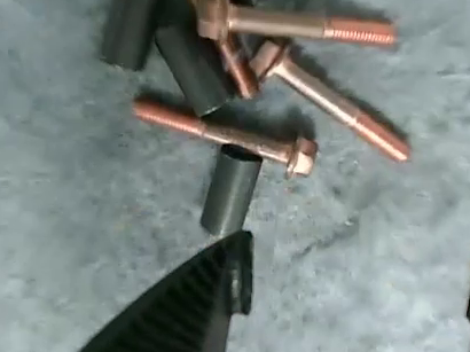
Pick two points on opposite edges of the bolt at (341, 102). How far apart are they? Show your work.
Real size ≈ 6.8 cm
Edges: (257, 52), (401, 138)
Apparent size = √((401 - 257)² + (138 - 52)²) = 168 px
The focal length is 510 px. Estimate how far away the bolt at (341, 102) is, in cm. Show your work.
Depth = focal length × real size / apparent size = 510 × 6.8 / 168 = 20.6 cm
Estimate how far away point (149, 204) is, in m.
0.217
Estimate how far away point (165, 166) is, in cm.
21.4
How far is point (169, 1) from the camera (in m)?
0.195
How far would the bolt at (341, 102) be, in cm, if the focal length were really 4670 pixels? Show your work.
Depth = focal length × real size / apparent size = 4670 × 6.8 / 168 = 189.0 cm
